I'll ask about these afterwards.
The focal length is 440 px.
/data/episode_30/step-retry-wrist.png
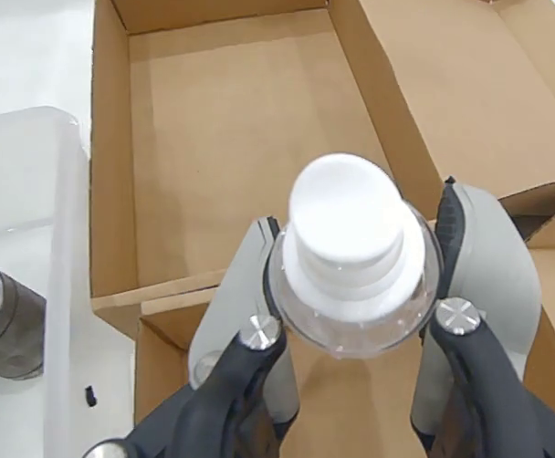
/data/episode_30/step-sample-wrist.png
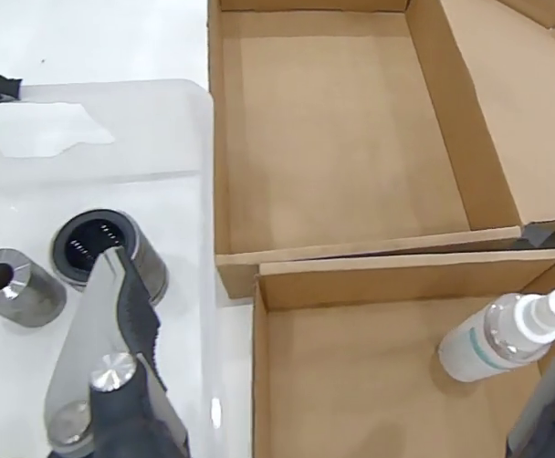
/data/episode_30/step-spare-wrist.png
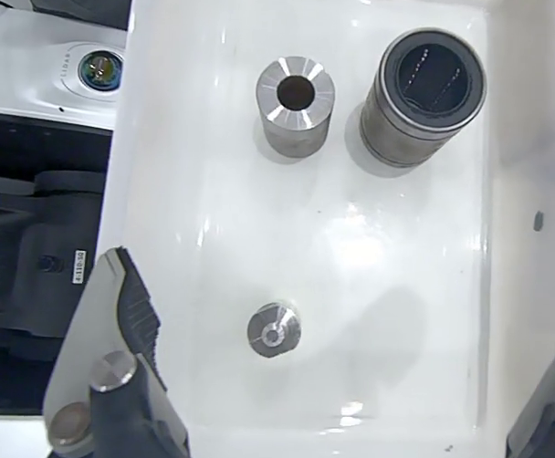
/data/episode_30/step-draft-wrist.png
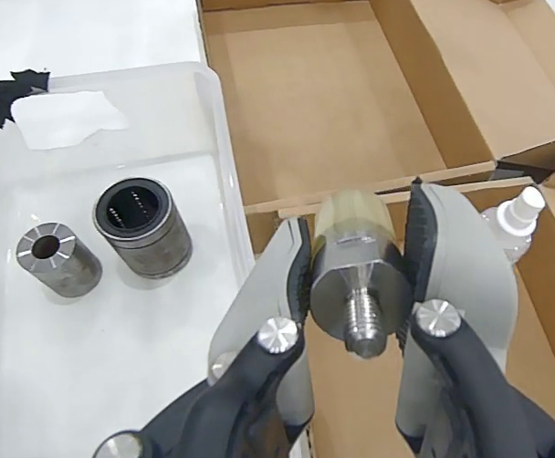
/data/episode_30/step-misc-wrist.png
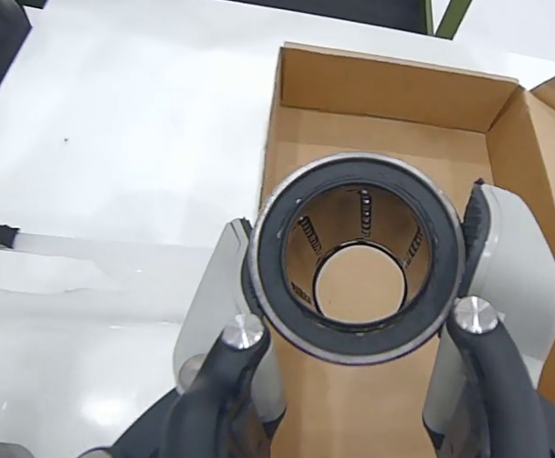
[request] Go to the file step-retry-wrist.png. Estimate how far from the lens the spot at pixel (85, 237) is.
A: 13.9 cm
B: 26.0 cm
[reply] B
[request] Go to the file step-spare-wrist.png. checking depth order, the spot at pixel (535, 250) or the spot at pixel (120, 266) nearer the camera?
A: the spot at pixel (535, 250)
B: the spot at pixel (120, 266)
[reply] B
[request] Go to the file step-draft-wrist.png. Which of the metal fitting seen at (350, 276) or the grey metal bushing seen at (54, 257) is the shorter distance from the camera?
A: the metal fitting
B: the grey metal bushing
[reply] A
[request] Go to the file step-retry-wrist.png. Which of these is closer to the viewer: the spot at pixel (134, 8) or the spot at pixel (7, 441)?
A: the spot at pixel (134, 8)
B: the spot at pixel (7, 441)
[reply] B
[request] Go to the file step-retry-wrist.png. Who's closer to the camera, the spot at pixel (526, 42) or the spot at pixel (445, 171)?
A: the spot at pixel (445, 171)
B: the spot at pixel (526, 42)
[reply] A
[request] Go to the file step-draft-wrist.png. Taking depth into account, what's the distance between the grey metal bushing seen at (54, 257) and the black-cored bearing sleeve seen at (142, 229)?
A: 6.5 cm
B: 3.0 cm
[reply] A
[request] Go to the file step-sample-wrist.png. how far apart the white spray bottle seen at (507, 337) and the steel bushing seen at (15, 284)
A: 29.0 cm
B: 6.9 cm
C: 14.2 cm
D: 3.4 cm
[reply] A
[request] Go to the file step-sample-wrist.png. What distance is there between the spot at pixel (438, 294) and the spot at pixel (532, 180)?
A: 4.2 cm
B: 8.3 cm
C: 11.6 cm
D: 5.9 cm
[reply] C
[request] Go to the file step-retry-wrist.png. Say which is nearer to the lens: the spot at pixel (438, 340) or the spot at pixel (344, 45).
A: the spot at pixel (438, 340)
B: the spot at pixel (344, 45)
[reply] A
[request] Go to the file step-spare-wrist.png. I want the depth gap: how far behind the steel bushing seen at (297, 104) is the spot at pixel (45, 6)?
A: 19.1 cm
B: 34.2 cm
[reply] B
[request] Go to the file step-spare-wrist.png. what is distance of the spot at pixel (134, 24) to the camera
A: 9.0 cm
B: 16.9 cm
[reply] B
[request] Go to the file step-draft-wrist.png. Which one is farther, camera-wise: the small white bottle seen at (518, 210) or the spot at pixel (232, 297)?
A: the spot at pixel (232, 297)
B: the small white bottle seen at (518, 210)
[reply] A
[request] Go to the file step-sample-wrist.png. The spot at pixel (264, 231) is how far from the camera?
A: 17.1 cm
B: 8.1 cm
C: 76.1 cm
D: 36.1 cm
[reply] D
